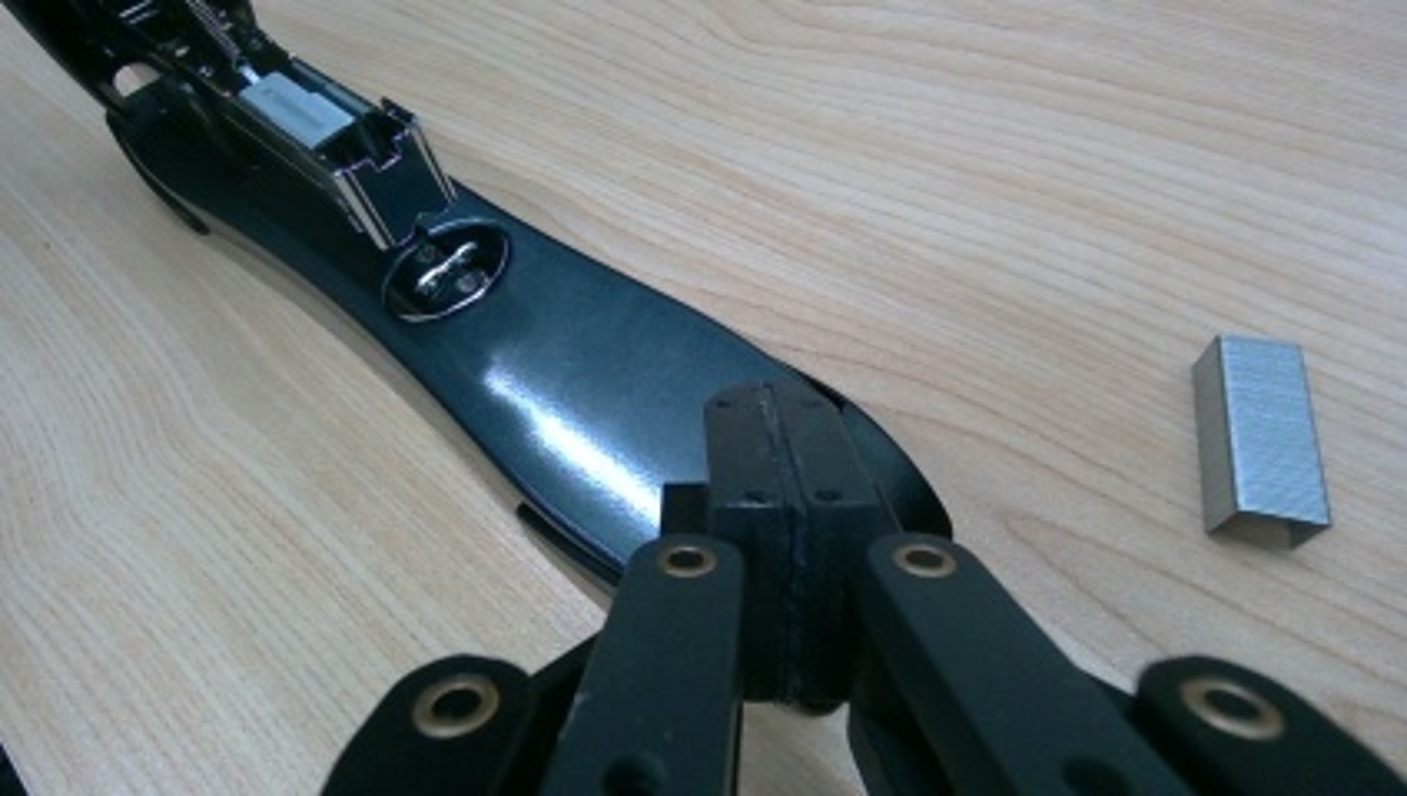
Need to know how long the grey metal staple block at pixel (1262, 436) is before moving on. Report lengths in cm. around 3.5 cm
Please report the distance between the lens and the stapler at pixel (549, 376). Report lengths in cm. around 13.3 cm
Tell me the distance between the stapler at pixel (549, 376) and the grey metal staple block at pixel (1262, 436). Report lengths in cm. around 12.0 cm
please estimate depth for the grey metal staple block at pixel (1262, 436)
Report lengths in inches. around 4.5 in
